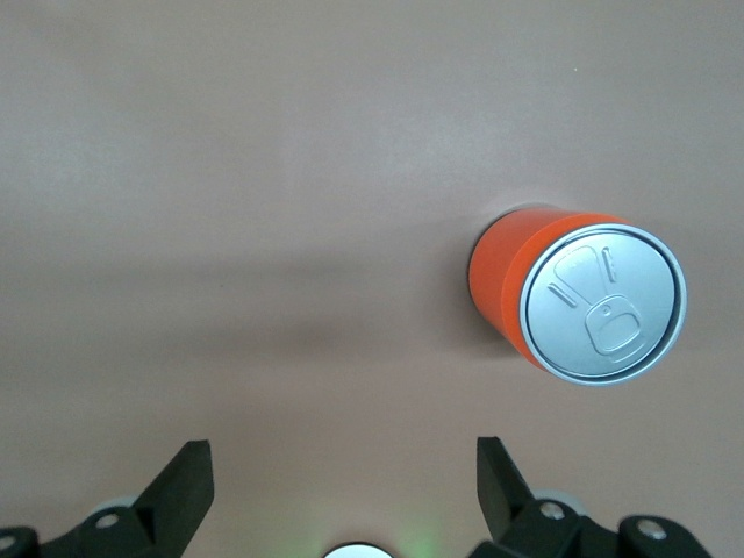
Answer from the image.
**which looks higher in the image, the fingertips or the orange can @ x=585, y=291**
The orange can @ x=585, y=291.

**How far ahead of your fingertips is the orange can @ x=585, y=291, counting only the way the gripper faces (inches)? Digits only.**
10.8

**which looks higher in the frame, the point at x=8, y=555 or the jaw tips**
The jaw tips.

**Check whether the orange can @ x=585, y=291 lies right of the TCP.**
Yes.

